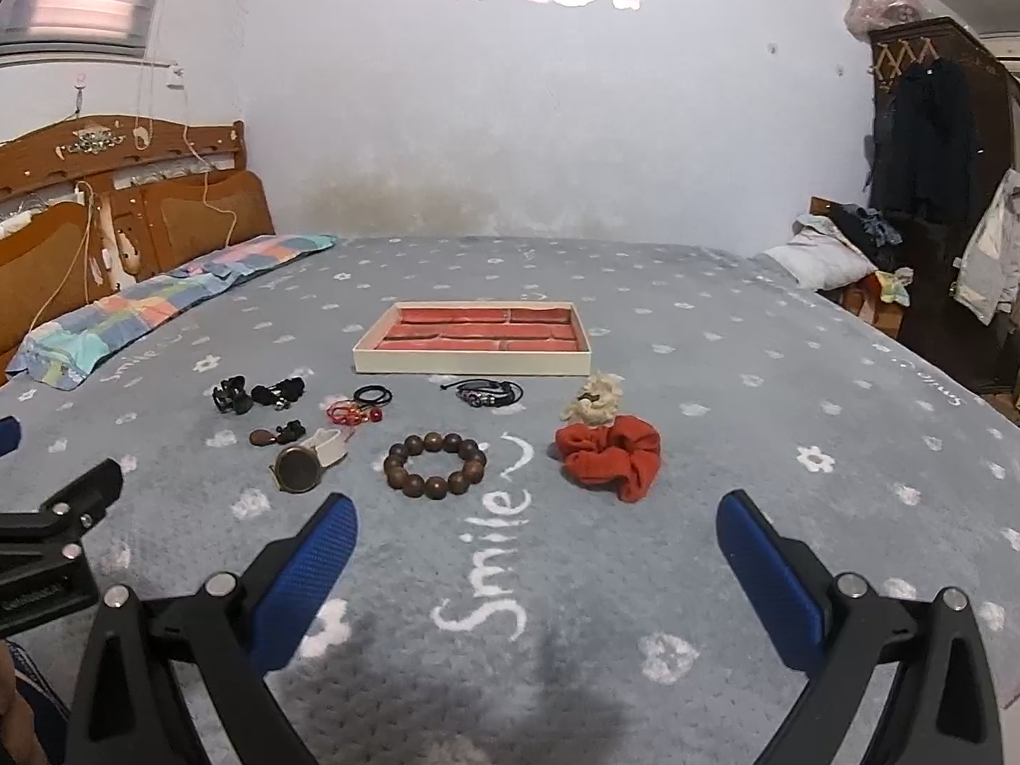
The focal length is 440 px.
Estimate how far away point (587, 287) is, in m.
1.037
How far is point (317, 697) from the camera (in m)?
0.170
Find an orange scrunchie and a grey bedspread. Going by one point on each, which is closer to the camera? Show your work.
Orange scrunchie: at (625, 449), depth ~ 37.8 cm
Grey bedspread: at (527, 645), depth ~ 22.3 cm
Depths: 22.3 < 37.8
Closer: grey bedspread
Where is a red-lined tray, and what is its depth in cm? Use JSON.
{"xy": [418, 337], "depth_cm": 70.3}
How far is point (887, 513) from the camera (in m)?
0.301
